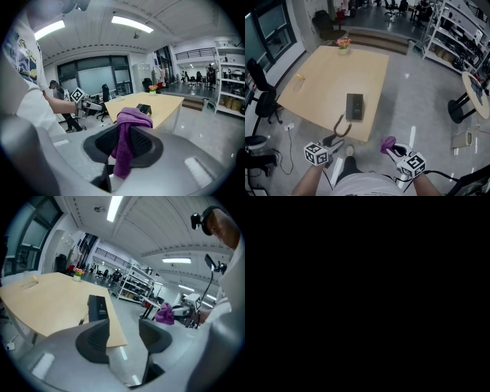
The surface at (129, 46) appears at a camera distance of 2.3m.
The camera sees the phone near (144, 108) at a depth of 0.5m.
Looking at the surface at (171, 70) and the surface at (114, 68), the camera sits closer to the surface at (114, 68).
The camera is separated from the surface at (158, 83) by 3.3m.
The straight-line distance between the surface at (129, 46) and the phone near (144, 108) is 3.2m.
